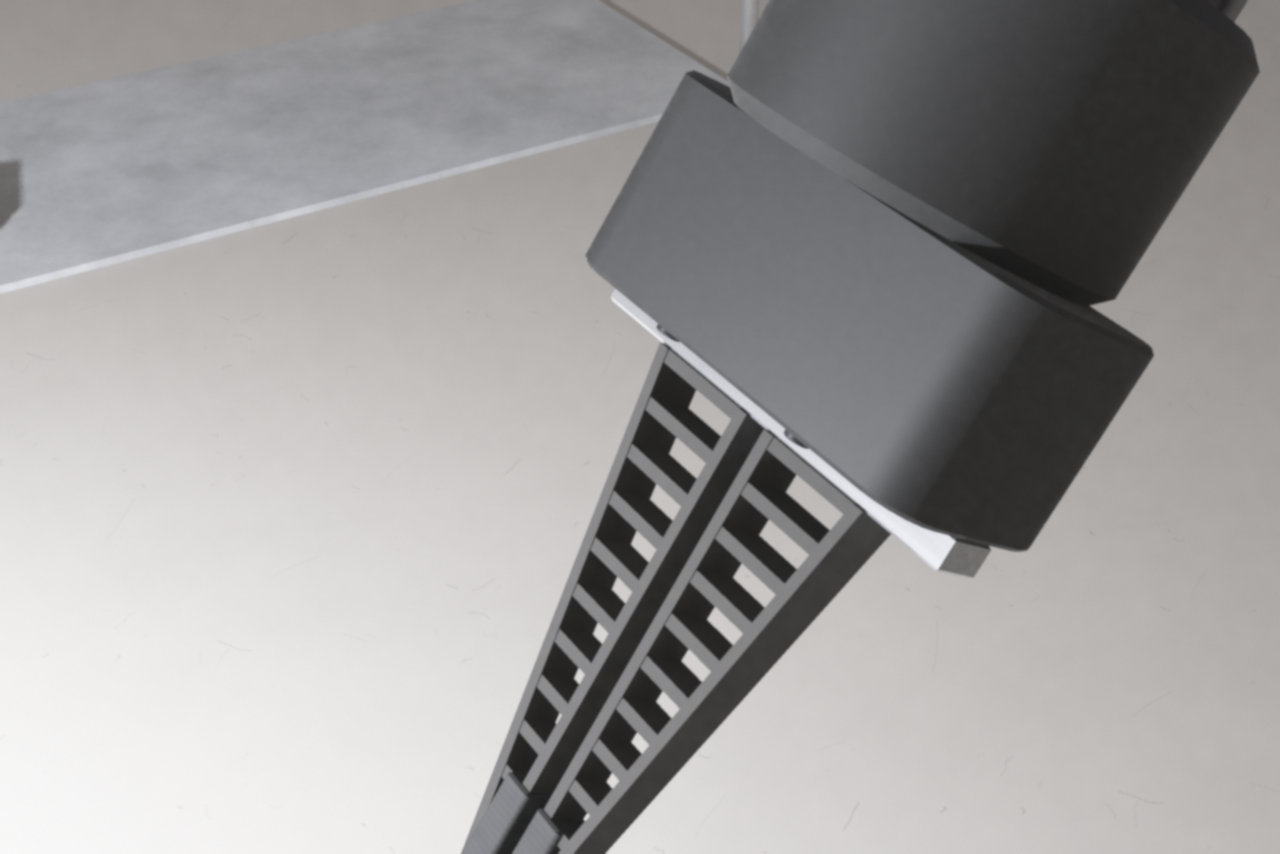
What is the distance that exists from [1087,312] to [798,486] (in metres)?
0.715

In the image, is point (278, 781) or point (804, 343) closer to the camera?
point (804, 343)

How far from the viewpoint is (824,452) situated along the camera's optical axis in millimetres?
265

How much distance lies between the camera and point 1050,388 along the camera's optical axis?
25.7 centimetres

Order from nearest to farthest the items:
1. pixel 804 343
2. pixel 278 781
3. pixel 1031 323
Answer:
pixel 1031 323
pixel 804 343
pixel 278 781

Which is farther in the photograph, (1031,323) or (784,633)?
(784,633)

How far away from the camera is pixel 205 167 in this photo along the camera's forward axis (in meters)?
1.270

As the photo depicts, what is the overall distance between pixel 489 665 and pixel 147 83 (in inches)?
28.05

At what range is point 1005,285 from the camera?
25.0 cm

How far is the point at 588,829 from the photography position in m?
0.305

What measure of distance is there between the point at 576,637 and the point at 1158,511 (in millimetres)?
712

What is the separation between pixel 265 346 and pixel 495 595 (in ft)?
0.903

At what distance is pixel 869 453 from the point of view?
0.851ft

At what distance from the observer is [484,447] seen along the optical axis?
100.7cm

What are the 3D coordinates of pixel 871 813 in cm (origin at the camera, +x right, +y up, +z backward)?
(10.1, -16.8, -78.7)

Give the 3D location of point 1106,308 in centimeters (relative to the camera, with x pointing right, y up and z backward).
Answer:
(29.4, 7.5, -114.2)

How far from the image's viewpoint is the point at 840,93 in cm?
25.7

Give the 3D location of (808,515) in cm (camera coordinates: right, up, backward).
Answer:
(2.7, -1.4, -29.5)

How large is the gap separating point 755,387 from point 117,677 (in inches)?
25.33

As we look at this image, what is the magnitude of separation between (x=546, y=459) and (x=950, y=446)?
2.462ft

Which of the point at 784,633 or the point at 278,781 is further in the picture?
the point at 278,781

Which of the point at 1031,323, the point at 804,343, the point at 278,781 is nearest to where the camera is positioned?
the point at 1031,323

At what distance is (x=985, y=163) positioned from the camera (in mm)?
251
